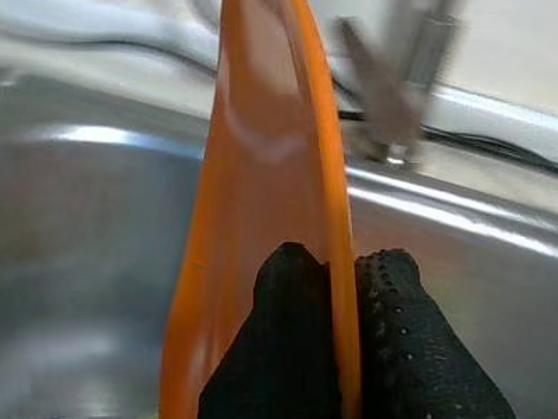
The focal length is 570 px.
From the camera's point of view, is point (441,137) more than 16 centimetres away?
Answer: yes
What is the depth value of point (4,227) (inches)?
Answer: About 12.5 inches from the camera.
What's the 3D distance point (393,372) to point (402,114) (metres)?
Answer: The distance is about 0.248 metres.
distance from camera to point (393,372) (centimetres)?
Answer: The camera is 6.4 centimetres from point (393,372).
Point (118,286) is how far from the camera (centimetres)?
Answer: 36.2 centimetres from the camera.
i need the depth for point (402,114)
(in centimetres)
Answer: I'd say 29.6 centimetres.
